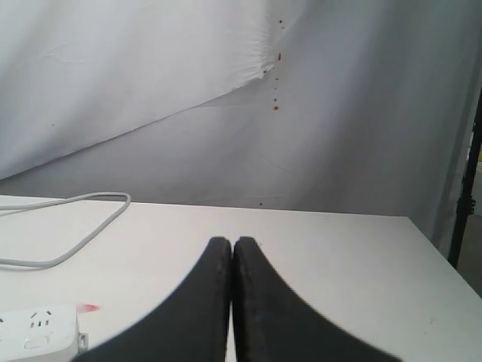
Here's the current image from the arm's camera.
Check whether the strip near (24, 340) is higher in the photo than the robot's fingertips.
no
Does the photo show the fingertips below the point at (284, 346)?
no
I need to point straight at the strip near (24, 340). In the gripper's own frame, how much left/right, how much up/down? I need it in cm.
17.6 to the left; 18.4 down
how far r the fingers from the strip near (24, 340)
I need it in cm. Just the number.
30.9
